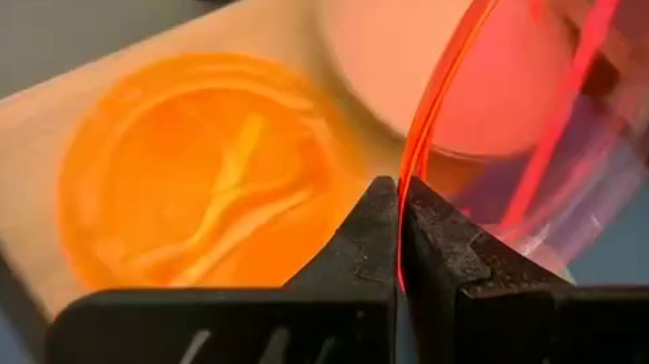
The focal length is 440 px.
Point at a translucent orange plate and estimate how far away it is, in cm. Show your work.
Position in the image: (213, 170)
Edge pixels: (62, 171), (363, 169)
Size in the image = √((363 − 62)² + (171 − 169)²) = 301 px
True size ≈ 15.3 cm
Distance from the camera = focal length × true size ÷ size in the image = 440 × 15.3 ÷ 301 = 22.4 cm
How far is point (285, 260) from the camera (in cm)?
22.4
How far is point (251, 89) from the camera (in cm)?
25.6
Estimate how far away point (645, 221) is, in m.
0.55
